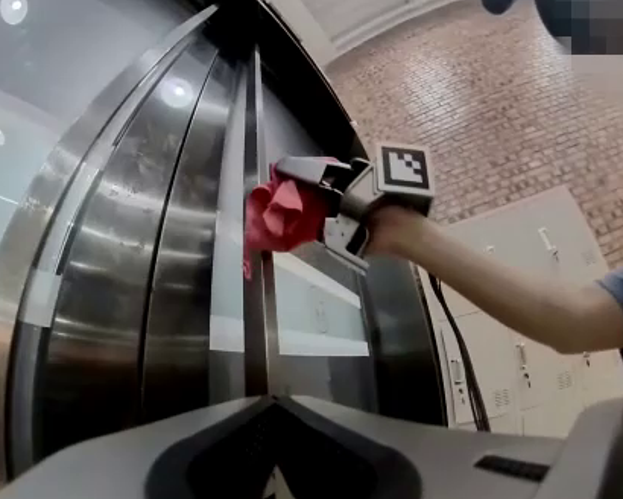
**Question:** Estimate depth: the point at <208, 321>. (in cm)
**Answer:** 27.0 cm

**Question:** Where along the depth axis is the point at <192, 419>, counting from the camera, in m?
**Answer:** 0.066 m

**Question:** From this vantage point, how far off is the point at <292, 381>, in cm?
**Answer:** 39.6 cm

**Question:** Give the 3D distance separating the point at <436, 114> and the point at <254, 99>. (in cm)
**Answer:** 190.4 cm

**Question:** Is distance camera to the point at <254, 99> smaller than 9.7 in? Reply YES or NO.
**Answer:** NO

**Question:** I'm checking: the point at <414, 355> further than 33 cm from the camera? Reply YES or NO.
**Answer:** YES

